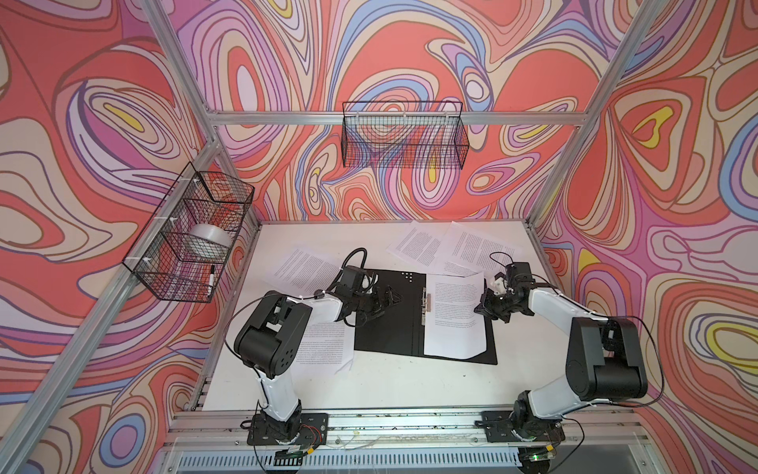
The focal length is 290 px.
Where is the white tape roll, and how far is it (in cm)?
(205, 242), 70.9 cm
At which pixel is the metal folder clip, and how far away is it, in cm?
(426, 303), 97.8 cm
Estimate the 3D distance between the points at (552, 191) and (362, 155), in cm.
75.8
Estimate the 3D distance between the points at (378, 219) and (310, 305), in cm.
78.5
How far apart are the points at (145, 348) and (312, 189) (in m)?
0.72
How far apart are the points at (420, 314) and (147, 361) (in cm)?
73.9
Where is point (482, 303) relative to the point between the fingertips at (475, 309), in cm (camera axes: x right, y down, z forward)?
-1.3, -3.8, -10.3
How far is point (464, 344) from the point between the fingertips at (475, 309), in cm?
11.8
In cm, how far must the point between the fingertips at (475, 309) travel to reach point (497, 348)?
13.1
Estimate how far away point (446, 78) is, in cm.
86.8
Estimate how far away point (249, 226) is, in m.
1.23
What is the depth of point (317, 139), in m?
1.00
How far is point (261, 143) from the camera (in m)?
1.00
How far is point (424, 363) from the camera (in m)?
0.86
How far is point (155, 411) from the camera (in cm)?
70.3
